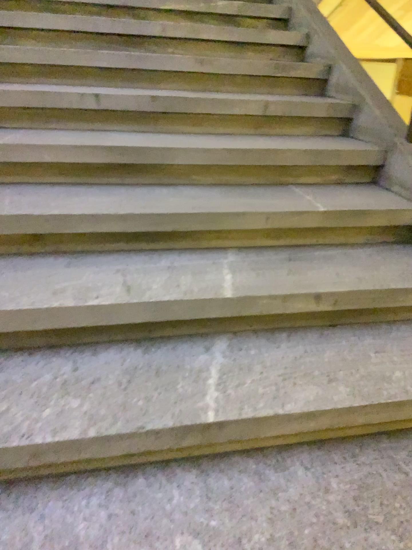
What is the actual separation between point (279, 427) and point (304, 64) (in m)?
2.03

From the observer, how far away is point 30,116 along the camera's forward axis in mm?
1897

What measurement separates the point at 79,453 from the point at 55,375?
9.0 inches

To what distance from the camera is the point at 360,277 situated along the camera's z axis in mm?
1471

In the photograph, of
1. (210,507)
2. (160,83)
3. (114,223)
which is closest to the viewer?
(210,507)

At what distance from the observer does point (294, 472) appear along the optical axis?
1.14m

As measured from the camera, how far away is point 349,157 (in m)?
1.94

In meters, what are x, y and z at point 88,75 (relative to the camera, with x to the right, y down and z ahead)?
(-0.57, -0.94, 2.23)

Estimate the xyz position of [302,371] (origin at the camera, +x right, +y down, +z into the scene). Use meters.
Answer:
(0.27, 0.28, 1.26)

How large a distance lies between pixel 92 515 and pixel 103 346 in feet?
1.47

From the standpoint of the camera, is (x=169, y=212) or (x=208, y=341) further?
(x=169, y=212)

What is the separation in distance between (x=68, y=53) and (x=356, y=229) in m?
1.62

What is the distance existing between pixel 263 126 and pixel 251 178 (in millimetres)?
398

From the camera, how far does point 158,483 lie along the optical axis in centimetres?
109

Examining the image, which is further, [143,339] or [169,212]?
[169,212]

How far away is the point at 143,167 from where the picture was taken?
73.0 inches

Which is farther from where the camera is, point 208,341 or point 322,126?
point 322,126

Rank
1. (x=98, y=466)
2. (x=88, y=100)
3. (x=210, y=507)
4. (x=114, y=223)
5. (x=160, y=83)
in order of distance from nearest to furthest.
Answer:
(x=210, y=507) < (x=98, y=466) < (x=114, y=223) < (x=88, y=100) < (x=160, y=83)

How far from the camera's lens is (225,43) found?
8.45 ft

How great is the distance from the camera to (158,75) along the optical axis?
7.66 feet

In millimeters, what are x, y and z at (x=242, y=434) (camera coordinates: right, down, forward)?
(92, 408, 1138)

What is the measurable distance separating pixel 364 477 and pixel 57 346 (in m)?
0.88

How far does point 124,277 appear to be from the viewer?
1388mm
